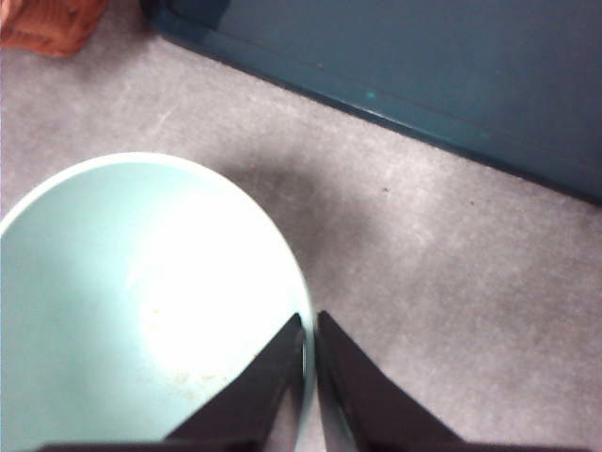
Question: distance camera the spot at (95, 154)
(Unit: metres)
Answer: 0.205

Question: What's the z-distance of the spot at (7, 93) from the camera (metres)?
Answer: 0.221

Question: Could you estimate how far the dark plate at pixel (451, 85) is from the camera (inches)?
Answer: 6.9

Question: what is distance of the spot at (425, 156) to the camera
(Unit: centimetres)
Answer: 17.6

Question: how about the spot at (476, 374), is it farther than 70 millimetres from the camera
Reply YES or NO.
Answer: YES.

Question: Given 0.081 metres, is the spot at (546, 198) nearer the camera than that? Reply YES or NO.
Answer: NO.

